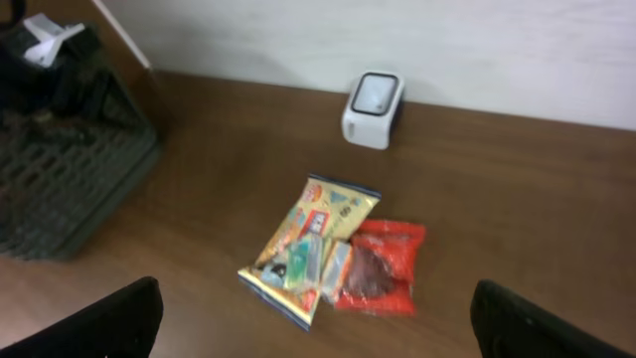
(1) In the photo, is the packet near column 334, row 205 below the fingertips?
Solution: no
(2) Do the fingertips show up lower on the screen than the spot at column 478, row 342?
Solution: no
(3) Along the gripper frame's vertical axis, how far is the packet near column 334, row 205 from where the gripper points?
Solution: down 17.4 cm
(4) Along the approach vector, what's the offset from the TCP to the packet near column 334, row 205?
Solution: 36.4 cm
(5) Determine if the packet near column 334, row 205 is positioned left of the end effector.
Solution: no
